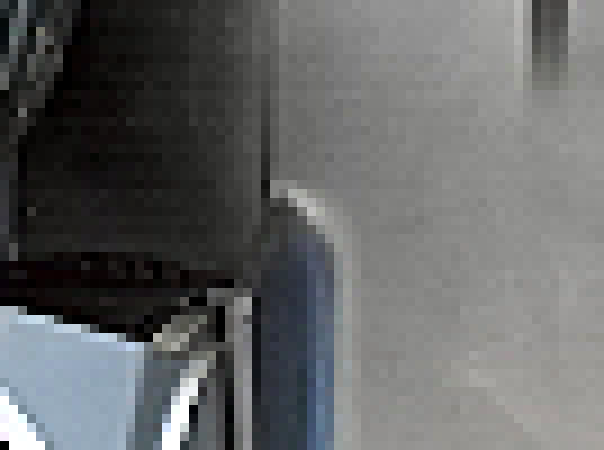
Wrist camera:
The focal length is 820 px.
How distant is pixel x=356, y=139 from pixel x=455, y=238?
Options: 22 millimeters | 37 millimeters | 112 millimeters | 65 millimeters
65 millimeters
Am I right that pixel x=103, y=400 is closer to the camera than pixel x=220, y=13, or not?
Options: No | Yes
Yes
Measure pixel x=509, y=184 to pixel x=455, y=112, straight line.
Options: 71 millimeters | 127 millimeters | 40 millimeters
40 millimeters
